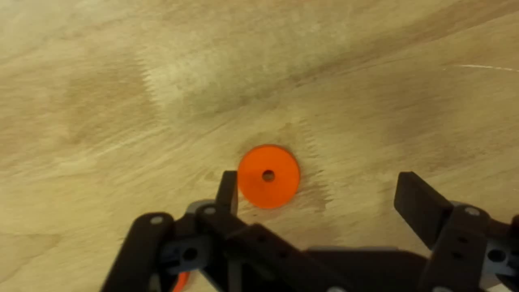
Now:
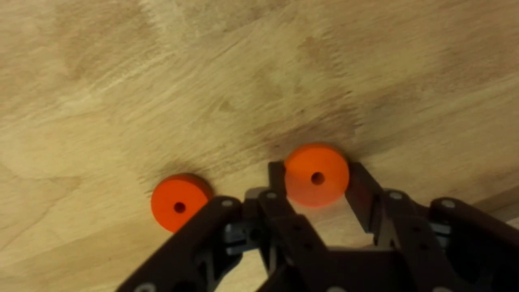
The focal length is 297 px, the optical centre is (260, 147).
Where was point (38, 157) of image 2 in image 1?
[22, 212]
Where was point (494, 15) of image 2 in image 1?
[437, 117]
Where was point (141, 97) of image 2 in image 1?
[134, 162]
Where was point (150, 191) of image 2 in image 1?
hidden
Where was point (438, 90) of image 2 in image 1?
[396, 174]
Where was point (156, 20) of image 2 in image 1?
[157, 99]
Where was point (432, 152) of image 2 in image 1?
[394, 229]
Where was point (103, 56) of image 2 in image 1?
[104, 125]
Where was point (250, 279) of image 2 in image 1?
out of view
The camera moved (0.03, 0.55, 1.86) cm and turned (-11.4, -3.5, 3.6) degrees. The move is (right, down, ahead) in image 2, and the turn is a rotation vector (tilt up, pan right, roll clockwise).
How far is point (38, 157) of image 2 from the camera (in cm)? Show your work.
Match in image 1: (22, 212)
Lens distortion: small
Corrected for the turn = (22, 212) rotated by (11.4, 3.5, -3.6) degrees = (59, 164)
Disparity in x = 59 - 38 = 21 px
Pixels from centre = 59 - 260 = -201 px
Depth = (focal length * move right - pixels from centre * move ahead) / disparity = (297 * 0.03 - (-201) * 1.86) / 21 = (8.91 - (-373.86)) / 21 = 382.77 / 21 = 18.2 cm
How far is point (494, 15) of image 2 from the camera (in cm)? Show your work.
Match in image 1: (437, 117)
Lens distortion: small
Corrected for the turn = (437, 117) rotated by (11.4, 3.5, -3.6) degrees = (467, 40)
Disparity in x = 467 - 494 = -27 px
Pixels from centre = 467 - 260 = 207 px
Depth = (focal length * move right - pixels from centre * move ahead) / disparity = (297 * 0.03 - 207 * 1.86) / (-27) = (8.91 - 385.02) / (-27) = -376.11 / (-27) = 13.9 cm
